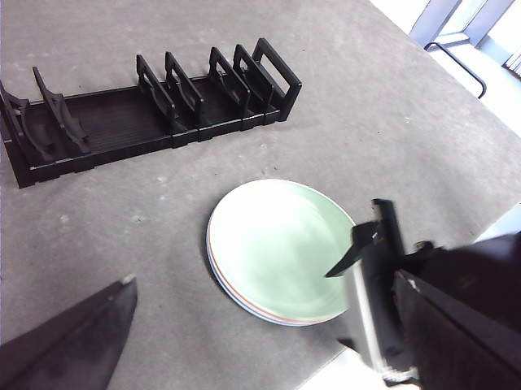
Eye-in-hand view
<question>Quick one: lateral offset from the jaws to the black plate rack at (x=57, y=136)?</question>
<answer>left 0.263 metres</answer>
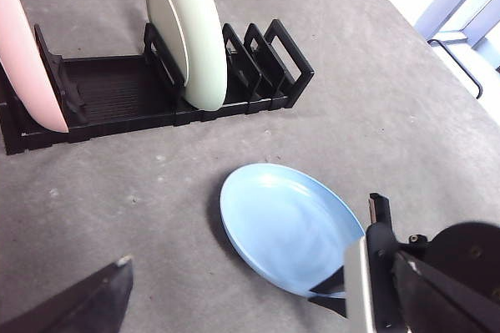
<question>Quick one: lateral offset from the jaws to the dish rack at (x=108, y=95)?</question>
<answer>left 0.199 metres</answer>
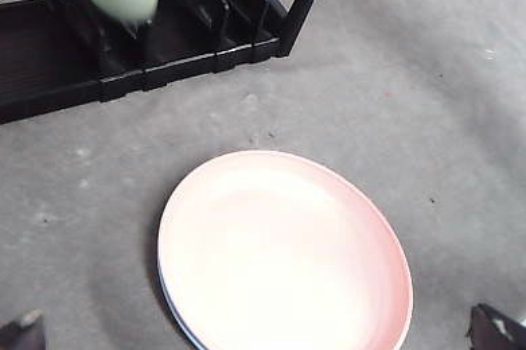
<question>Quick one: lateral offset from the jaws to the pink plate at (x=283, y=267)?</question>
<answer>right 0.018 metres</answer>
